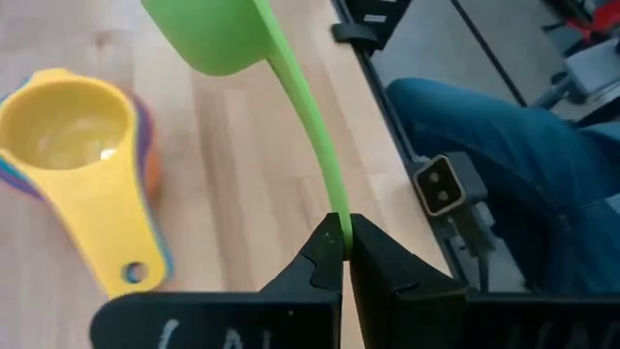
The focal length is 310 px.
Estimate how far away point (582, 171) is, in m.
0.636
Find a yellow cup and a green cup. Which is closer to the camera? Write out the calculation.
Yellow cup: pixel (70, 120), depth ≈ 18.8 cm
Green cup: pixel (225, 34), depth ≈ 9.1 cm
Compare the depths: 9.1 < 18.8
Closer: green cup
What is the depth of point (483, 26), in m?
2.272
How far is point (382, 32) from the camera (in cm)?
63.5
